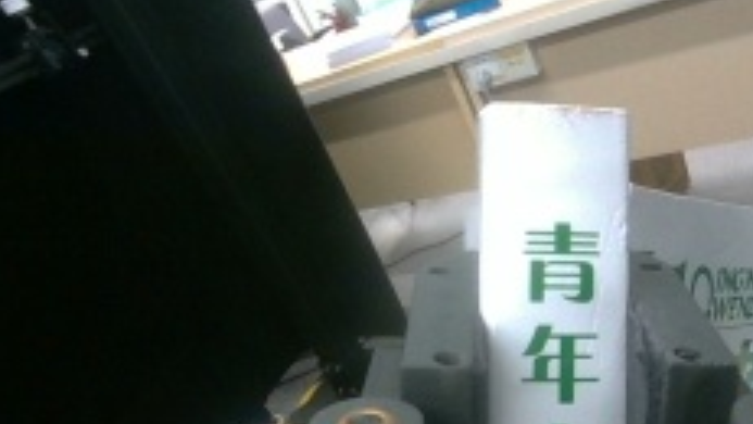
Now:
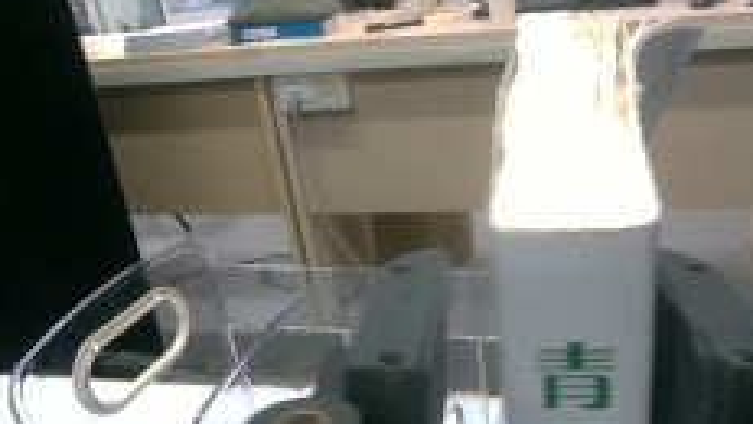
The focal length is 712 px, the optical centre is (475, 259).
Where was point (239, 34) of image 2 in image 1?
[422, 24]
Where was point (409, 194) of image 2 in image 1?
hidden
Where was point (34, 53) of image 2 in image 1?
[258, 99]
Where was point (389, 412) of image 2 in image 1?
on the gripper
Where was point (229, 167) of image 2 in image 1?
[438, 152]
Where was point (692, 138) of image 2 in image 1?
out of view
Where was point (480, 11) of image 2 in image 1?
out of view
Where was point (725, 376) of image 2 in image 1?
on the gripper
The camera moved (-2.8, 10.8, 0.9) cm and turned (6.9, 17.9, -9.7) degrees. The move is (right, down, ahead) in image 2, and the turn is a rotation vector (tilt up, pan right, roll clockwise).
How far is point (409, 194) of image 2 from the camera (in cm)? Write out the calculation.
Match in image 1: hidden, so can't triangulate
Depth ≈ 170.8 cm
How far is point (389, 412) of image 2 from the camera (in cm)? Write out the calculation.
Match in image 1: it moves with the camera, so can't triangulate
Depth ≈ 7.6 cm
